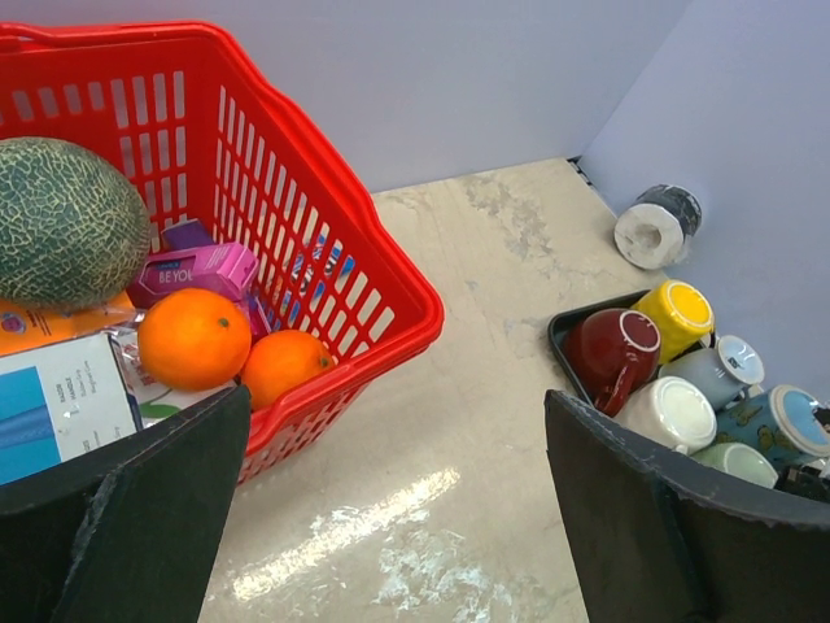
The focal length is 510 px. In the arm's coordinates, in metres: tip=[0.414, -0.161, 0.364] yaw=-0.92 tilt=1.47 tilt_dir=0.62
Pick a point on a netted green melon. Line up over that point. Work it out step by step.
Netted green melon: at (73, 217)
Going straight down, the gripper lands at: (294, 578)
Error right in the image ≈ -0.179 m
Error up in the image ≈ 0.170 m
Image right, in the arm's axes = (cos(yaw), sin(yaw)) = (cos(-0.92), sin(-0.92)) = (0.606, -0.796)
Image up, in the arm's axes = (-sin(yaw), cos(yaw)) = (0.796, 0.606)
Move = error right × image right + error up × image up = -0.179 × (0.606, -0.796) + 0.170 × (0.796, 0.606) = (0.027, 0.246) m
New position = tip + move = (0.414, -0.161) + (0.027, 0.246) = (0.441, 0.085) m
Length of the move = √(0.027² + 0.246²) = 0.247 m
Lined up already (within 0.02 m)? 0.247 ≥ 0.02, so no
